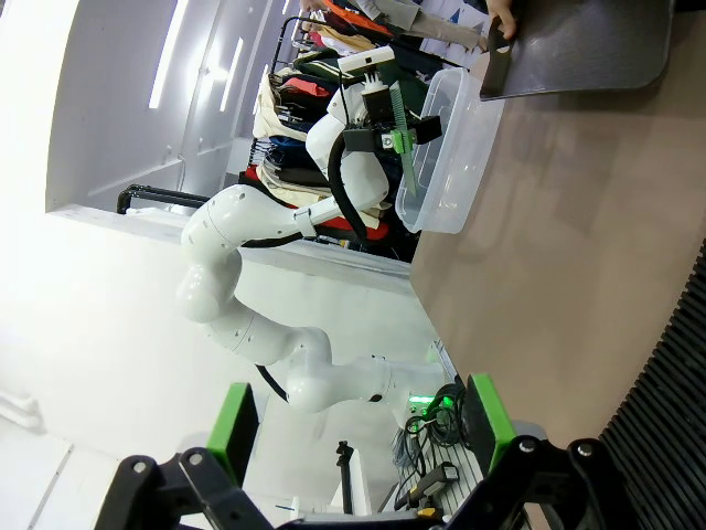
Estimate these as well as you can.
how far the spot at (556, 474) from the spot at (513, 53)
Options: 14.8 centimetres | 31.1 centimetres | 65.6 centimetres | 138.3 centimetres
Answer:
65.6 centimetres
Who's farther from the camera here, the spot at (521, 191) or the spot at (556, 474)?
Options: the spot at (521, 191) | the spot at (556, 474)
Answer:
the spot at (521, 191)
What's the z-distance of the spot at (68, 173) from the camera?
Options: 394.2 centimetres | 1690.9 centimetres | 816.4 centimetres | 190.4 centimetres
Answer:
190.4 centimetres
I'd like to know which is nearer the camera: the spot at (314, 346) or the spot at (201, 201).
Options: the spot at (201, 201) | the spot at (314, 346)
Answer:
the spot at (314, 346)
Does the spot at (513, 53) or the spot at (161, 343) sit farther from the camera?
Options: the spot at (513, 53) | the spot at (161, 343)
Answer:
the spot at (161, 343)
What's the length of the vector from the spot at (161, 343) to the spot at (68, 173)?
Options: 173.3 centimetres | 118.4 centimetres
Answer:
118.4 centimetres
